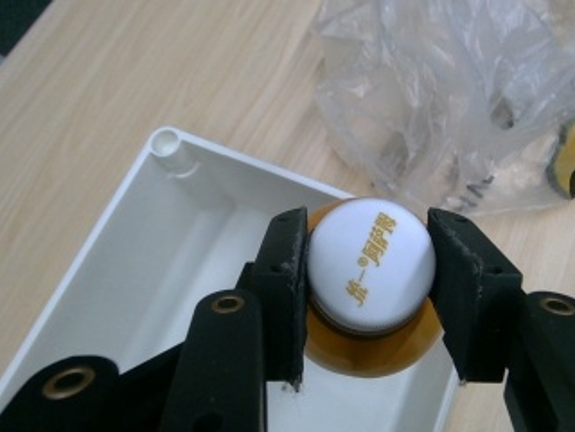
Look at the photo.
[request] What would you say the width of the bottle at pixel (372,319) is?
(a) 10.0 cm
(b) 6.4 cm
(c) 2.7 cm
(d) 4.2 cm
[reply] c
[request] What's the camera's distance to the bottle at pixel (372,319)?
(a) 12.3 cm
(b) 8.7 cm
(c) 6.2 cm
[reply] b
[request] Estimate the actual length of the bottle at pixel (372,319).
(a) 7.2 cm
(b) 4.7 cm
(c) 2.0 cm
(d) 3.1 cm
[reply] b
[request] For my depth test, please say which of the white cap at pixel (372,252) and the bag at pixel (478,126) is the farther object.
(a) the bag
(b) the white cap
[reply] a
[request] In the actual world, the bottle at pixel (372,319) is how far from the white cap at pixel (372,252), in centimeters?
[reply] 1.5 cm.
